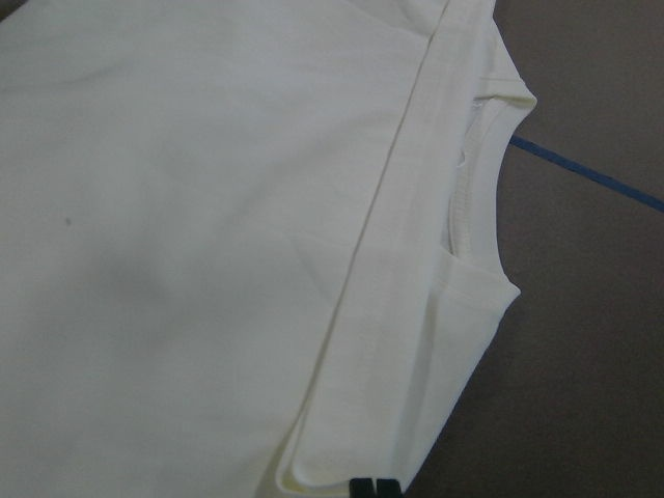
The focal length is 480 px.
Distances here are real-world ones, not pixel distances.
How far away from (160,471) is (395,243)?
153mm

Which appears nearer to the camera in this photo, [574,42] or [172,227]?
[172,227]

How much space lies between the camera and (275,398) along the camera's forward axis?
19.7 cm

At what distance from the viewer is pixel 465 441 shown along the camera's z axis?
21.4 centimetres

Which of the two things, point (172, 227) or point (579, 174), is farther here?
point (579, 174)

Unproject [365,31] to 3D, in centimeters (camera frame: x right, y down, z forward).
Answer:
(2.4, -16.1, 35.8)

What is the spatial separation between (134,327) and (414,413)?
0.125m

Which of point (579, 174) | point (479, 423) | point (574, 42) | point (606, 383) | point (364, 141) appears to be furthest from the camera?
point (574, 42)

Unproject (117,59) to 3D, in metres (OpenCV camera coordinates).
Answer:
(-0.127, -0.110, 0.281)

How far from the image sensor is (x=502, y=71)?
0.373 meters

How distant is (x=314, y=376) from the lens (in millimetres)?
208

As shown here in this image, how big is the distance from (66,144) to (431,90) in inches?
9.07

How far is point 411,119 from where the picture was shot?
12.38 inches

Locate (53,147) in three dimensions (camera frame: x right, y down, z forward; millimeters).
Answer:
(-140, -50, 239)

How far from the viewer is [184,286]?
0.213 meters

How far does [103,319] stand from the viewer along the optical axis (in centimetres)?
19.9

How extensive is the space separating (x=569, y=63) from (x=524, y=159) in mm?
140

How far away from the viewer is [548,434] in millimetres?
224

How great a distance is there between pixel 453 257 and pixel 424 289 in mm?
32

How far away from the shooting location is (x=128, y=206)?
9.02 inches

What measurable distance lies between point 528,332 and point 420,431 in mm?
87

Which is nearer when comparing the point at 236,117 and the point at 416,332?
the point at 416,332

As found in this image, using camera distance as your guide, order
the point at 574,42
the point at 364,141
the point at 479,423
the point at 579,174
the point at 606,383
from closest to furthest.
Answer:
the point at 479,423 < the point at 606,383 < the point at 364,141 < the point at 579,174 < the point at 574,42
